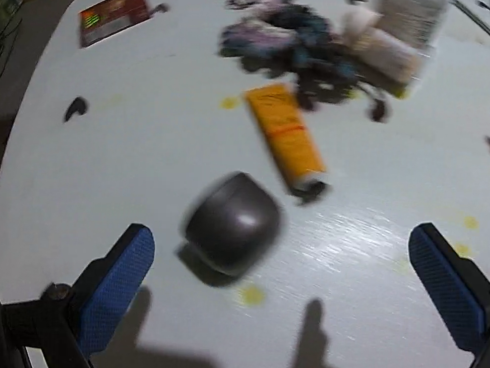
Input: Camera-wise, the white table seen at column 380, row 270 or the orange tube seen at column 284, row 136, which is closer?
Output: The white table is nearer.
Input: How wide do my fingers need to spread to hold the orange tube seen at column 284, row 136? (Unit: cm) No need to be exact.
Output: That'd be about 3 centimeters.
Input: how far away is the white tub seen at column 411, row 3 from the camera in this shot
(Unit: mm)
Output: That's 247 millimeters.
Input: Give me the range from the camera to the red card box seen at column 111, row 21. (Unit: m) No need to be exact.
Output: 0.30 meters, roughly.
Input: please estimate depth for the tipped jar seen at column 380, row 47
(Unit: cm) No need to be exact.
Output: Approximately 25 centimeters.
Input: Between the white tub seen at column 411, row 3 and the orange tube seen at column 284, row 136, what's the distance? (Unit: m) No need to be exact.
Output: roughly 0.18 meters
